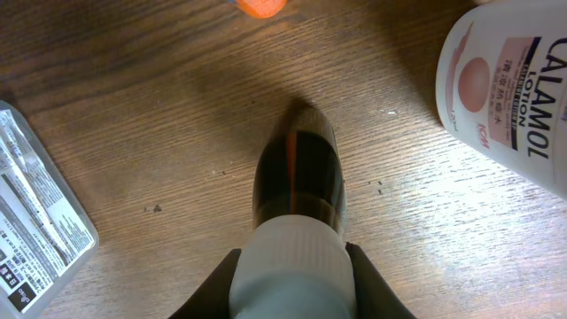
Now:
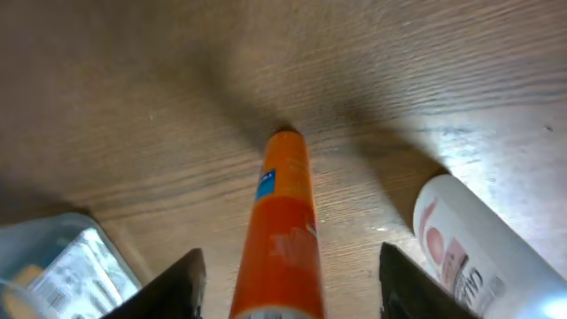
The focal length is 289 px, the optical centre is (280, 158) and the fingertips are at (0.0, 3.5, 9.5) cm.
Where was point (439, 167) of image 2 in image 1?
[467, 5]
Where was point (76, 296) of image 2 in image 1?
out of view
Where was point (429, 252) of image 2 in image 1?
[462, 105]
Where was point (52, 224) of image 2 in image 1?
out of view
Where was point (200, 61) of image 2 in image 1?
out of view
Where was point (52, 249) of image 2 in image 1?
out of view
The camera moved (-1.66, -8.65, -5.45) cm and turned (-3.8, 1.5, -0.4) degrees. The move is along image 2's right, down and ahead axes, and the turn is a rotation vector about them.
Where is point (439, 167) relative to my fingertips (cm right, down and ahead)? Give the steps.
Match in image 1: (467, 5)
Lens distortion: small
With the camera's turn undone = (467, 5) rotated by (3.8, -1.5, 0.4) degrees = (464, -16)
Parallax in y = -16 - 167 = -183 px
Pixels from centre = -16 - 158 = -174 px
Depth = (focal length * move down - pixels from centre * move ahead) / parallax = (289 * (-8.65) - (-174) * (-5.45)) / (-183) = (-2499.85 - 948.3) / (-183) = -3448.15 / (-183) = 18.8 cm
Right of the camera = (x - centre x) * depth / focal length = (439 - 280) * 18.8 / 289 = 10.3 cm
Down from the camera = (y - centre y) * depth / focal length = (167 - 158) * 18.8 / 289 = 0.6 cm
From the fingertips = (right, down, depth) - fingertips = (10.3, 0.6, 18.8) - (0.0, 3.5, 9.5) = (10.3, -2.9, 9.3) cm
Between the fingers? no
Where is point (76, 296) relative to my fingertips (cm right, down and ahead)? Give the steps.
Match in image 1: out of view, so can't triangulate
Estimated depth ~ 17.6 cm
Right of the camera ~ -12.6 cm
Down from the camera ~ 8.5 cm
From the fingertips = (right, down, depth) - fingertips = (-12.6, 8.5, 17.6) - (0.0, 3.5, 9.5) = (-12.6, 5.0, 8.1) cm
Between the fingers? no
